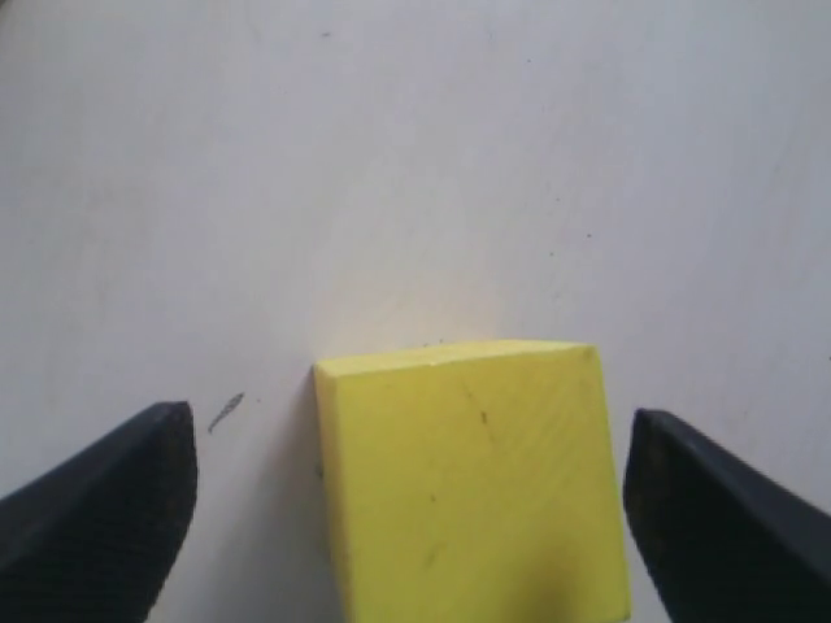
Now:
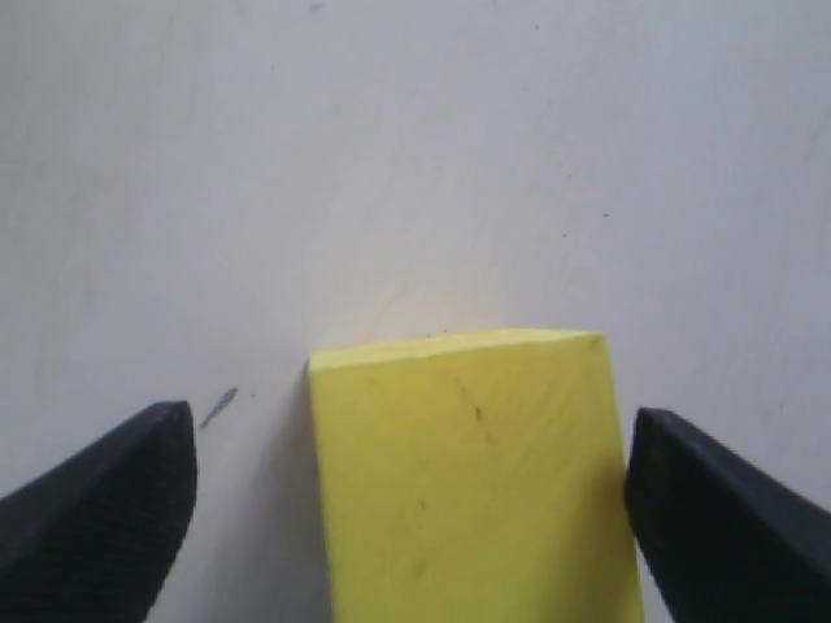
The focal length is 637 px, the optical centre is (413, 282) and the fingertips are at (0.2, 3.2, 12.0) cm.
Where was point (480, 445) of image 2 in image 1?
[486, 447]
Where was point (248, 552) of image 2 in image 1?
[252, 550]
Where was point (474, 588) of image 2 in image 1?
[480, 576]
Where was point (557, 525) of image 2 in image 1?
[555, 521]
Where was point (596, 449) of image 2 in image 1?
[590, 453]
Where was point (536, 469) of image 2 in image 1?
[536, 469]
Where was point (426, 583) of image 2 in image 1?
[436, 571]
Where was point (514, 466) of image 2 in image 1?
[516, 466]
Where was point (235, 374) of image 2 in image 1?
[239, 380]
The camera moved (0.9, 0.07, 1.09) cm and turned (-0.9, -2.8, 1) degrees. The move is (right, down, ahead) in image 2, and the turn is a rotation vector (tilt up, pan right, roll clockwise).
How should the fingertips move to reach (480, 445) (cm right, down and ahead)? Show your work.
Match in image 1: (486, 447)
Lens distortion: small
With the camera's turn undone = (486, 447) rotated by (0.9, 2.8, -1) degrees = (520, 436)
Shift in x = 520 - 480 = 40 px
Pixels from centre = 520 - 413 = 107 px
Depth = (focal length * move right - pixels from centre * move ahead) / shift = (637 * 0.9 - 107 * 1.09) / 40 = (573.3 - 116.63) / 40 = 456.67 / 40 = 11.4 cm
Right of the camera = (x - centre x) * depth / focal length = (480 - 413) * 11.4 / 637 = 1.2 cm
Down from the camera = (y - centre y) * depth / focal length = (445 - 282) * 11.4 / 637 = 2.9 cm
Offset = (right, down, depth) - fingertips = (1.2, 2.9, 11.4) - (0.2, 3.2, 12.0) = (1.0, -0.3, -0.6) cm
If I closed now, would that point be between the fingertips? yes
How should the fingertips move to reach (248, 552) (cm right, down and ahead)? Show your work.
Match in image 1: (252, 550)
Lens distortion: small
With the camera's turn undone = (252, 550) rotated by (0.9, 2.8, -1) degrees = (290, 538)
Shift in x = 290 - 248 = 42 px
Pixels from centre = 290 - 413 = -123 px
Depth = (focal length * move right - pixels from centre * move ahead) / shift = (637 * 0.9 - (-123) * 1.09) / 42 = (573.3 - (-134.07)) / 42 = 707.37 / 42 = 16.8 cm
Right of the camera = (x - centre x) * depth / focal length = (248 - 413) * 16.8 / 637 = -4.4 cm
Down from the camera = (y - centre y) * depth / focal length = (552 - 282) * 16.8 / 637 = 7.1 cm
Offset = (right, down, depth) - fingertips = (-4.4, 7.1, 16.8) - (0.2, 3.2, 12.0) = (-4.6, 3.9, 4.8) cm
If I closed now, would that point be between the fingertips? no
